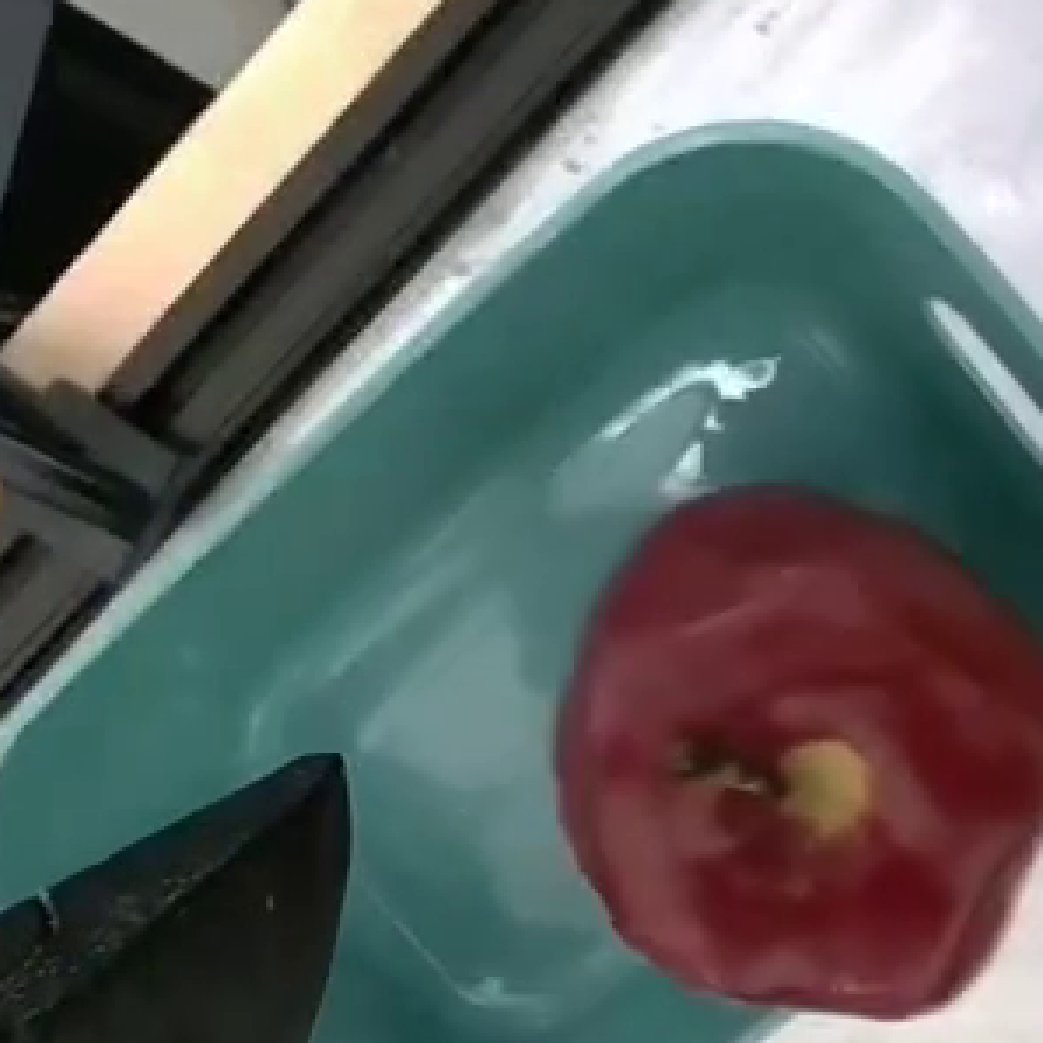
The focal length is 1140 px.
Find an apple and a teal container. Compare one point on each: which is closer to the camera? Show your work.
Apple: at (817, 733), depth ≈ 11.3 cm
Teal container: at (747, 323), depth ≈ 17.4 cm
Comparison: 11.3 < 17.4
Closer: apple
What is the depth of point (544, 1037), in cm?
19.9
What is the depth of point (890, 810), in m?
0.114
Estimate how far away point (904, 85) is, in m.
0.182
